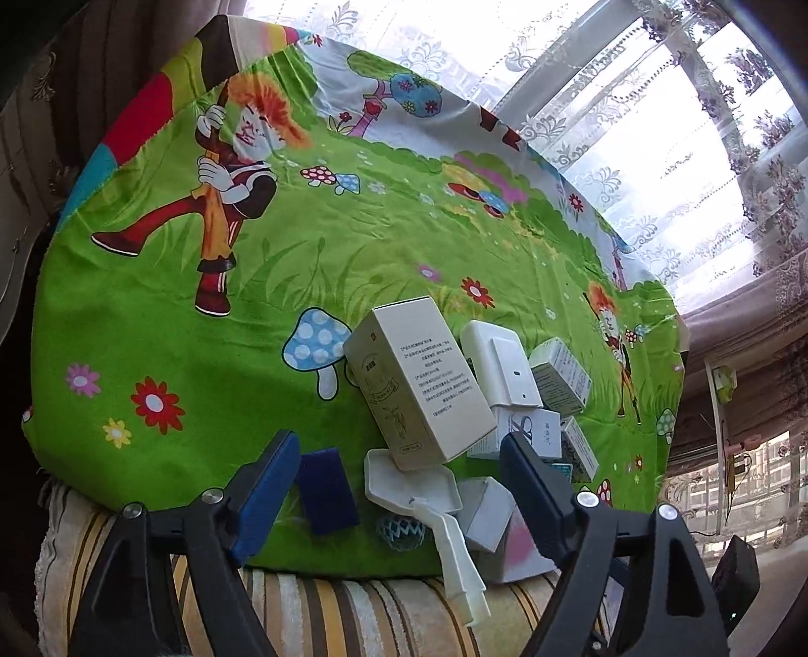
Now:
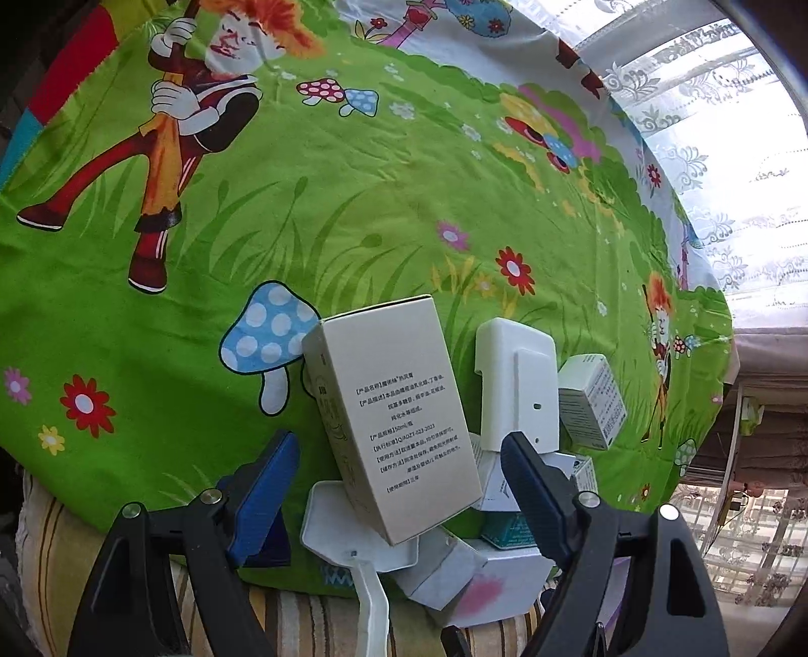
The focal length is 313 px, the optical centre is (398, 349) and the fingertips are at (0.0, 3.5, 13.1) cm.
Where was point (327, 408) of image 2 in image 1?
[377, 376]
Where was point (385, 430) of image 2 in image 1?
[423, 373]
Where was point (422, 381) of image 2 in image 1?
[438, 344]
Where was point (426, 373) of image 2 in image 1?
[439, 339]
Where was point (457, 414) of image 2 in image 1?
[464, 365]
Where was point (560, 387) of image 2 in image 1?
[531, 368]
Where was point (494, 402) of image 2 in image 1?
[485, 374]
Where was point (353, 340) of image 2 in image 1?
[392, 319]
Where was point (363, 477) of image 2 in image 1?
[416, 410]
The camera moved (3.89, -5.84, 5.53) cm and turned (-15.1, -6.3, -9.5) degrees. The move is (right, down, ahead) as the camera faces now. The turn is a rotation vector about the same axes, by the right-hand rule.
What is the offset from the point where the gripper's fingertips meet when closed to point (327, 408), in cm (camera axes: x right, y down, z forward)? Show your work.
Match in image 1: (377, 376)
Lens distortion: small
Without the rotation = (377, 376) rotated by (15.1, 6.3, 9.5) degrees = (414, 292)
Disparity in y = 292 − 408 = -116 px
Pixels from centre = 292 − 349 = -57 px
Depth = (focal length × move down − pixels from centre × move ahead) ÷ disparity = (313 × (-5.84) − (-57) × 5.53) ÷ (-116) = (-1827.92 − (-315.21)) ÷ (-116) = -1512.71 ÷ (-116) = 13.0 cm
Right of the camera = (x − centre x) × depth ÷ focal length = (327 − 398) × 13.0 ÷ 313 = -2.9 cm
Down from the camera = (y − centre y) × depth ÷ focal length = (408 − 349) × 13.0 ÷ 313 = 2.5 cm
From the fingertips = (right, down, depth) − fingertips = (-2.9, 2.5, 13.0) − (0.0, 3.5, 13.1) = (-2.9, -1.0, -0.1) cm
Would the fingertips close on that exact spot? maybe
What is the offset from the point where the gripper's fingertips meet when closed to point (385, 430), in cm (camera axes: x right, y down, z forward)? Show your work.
Match in image 1: (423, 373)
Lens distortion: small
Without the rotation = (423, 373) rotated by (15.1, 6.3, 9.5) degrees = (461, 297)
Disparity in y = 297 − 430 = -133 px
Pixels from centre = 297 − 349 = -52 px
Depth = (focal length × move down − pixels from centre × move ahead) ÷ disparity = (313 × (-5.84) − (-52) × 5.53) ÷ (-133) = (-1827.92 − (-287.56)) ÷ (-133) = -1540.36 ÷ (-133) = 11.6 cm
Right of the camera = (x − centre x) × depth ÷ focal length = (385 − 398) × 11.6 ÷ 313 = -0.5 cm
Down from the camera = (y − centre y) × depth ÷ focal length = (430 − 349) × 11.6 ÷ 313 = 3.0 cm
From the fingertips = (right, down, depth) − fingertips = (-0.5, 3.0, 11.6) − (0.0, 3.5, 13.1) = (-0.5, -0.5, -1.5) cm
Would the fingertips close on that exact spot? yes
